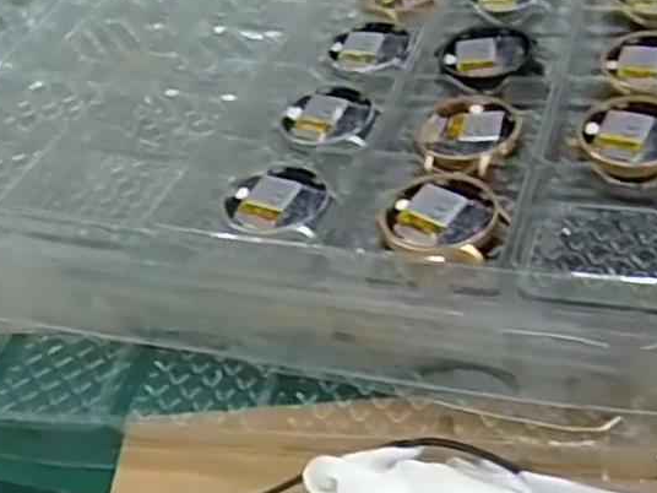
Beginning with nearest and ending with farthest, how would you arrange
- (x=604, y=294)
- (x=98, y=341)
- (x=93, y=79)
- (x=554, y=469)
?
1. (x=604, y=294)
2. (x=554, y=469)
3. (x=98, y=341)
4. (x=93, y=79)

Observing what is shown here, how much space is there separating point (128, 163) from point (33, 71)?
0.113m

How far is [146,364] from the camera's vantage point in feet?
1.224

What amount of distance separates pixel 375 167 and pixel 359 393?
94mm

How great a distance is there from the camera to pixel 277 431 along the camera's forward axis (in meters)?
0.335

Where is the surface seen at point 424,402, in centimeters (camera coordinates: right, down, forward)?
(3.9, 6.4, 33.0)

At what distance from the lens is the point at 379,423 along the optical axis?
0.328m

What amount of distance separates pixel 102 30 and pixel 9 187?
0.132 m

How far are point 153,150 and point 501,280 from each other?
182mm

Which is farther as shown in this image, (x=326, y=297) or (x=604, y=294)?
(x=326, y=297)

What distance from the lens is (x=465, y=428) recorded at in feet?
1.043

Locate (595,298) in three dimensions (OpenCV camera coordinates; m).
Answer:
(0.091, 0.018, 0.273)

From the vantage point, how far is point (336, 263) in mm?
305

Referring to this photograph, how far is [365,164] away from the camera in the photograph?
1.114ft

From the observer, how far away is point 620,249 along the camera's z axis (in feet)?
0.943

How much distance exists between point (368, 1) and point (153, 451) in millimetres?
254

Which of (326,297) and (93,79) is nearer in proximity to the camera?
(326,297)

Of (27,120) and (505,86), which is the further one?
(27,120)

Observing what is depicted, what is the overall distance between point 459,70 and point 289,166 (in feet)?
0.320

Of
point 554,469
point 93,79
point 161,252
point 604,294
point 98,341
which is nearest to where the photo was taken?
point 604,294

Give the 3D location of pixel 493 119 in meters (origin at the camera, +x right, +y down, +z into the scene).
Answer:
(0.071, -0.054, 0.346)

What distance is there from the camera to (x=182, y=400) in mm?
357

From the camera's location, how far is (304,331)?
346 mm
